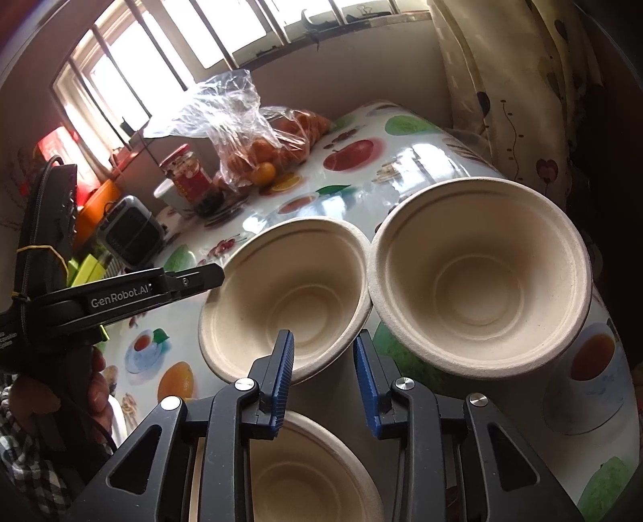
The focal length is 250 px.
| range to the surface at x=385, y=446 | 4.5in |
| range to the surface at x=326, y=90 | 18.1in |
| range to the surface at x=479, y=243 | 5.8in |
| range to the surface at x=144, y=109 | 17.7in |
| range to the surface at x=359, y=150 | 13.1in |
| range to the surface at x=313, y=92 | 18.2in |
